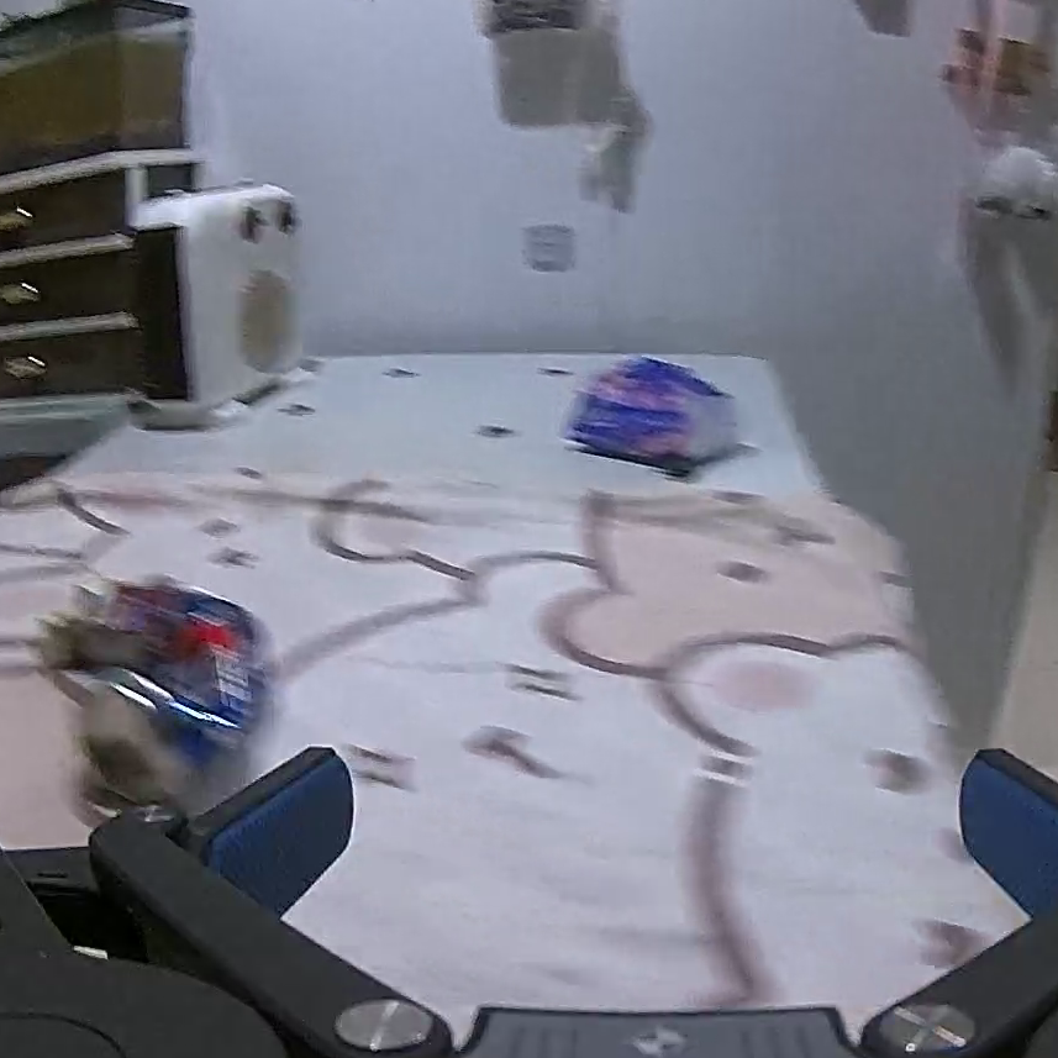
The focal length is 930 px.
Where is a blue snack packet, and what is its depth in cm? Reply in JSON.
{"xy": [654, 414], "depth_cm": 74.1}
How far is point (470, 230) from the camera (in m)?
1.094
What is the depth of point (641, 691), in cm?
44.6
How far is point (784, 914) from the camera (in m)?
0.312
